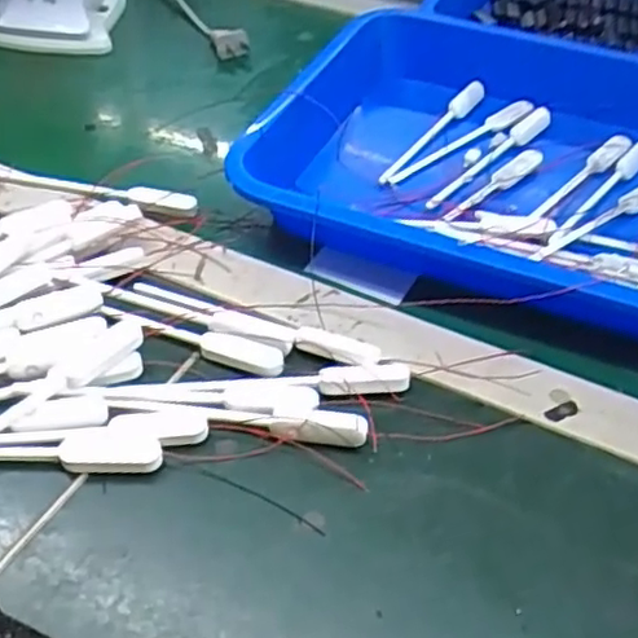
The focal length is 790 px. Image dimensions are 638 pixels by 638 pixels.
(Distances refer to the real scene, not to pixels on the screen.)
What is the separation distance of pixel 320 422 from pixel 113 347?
111 millimetres

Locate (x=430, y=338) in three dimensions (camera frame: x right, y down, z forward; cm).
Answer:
(5.9, 1.1, 42.1)

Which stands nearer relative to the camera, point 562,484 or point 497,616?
point 497,616

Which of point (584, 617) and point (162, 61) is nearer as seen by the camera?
point (584, 617)

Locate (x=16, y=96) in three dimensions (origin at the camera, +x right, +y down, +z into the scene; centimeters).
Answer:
(-23.7, -17.4, 62.5)

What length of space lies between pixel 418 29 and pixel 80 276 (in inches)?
13.30

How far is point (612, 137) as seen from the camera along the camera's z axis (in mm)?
557

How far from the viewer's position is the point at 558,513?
1.131ft

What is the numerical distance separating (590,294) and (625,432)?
0.073 meters

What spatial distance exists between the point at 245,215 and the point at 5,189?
6.10 inches

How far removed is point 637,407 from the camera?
1.309 ft

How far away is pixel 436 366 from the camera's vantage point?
0.404 meters

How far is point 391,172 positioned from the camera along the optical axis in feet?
1.749

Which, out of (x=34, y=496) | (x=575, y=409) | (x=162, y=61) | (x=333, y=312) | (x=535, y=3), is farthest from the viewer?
(x=535, y=3)

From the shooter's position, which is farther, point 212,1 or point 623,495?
point 212,1

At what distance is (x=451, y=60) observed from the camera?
0.611 metres

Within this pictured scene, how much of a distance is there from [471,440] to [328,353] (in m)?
0.086

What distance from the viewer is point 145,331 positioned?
0.408m

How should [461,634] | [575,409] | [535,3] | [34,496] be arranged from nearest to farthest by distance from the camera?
[461,634], [34,496], [575,409], [535,3]

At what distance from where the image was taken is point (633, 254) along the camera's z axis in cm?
47.4

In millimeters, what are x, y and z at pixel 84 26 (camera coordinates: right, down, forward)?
(-192, -239, 656)

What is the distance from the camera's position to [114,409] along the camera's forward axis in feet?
1.226

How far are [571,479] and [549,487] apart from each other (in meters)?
0.012
